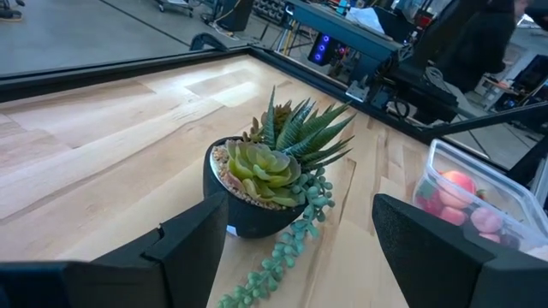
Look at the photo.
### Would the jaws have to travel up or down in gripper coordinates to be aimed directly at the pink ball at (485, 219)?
down

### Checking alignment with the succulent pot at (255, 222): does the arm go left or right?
left

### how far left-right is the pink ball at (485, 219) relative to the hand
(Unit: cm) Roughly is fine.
25 centimeters to the right

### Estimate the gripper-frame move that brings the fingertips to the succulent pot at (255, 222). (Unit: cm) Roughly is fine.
3 centimeters to the left, 7 centimeters down, 9 centimeters forward

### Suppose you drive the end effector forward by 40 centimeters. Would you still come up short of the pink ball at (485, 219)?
no

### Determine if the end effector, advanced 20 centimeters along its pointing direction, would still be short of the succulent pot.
no

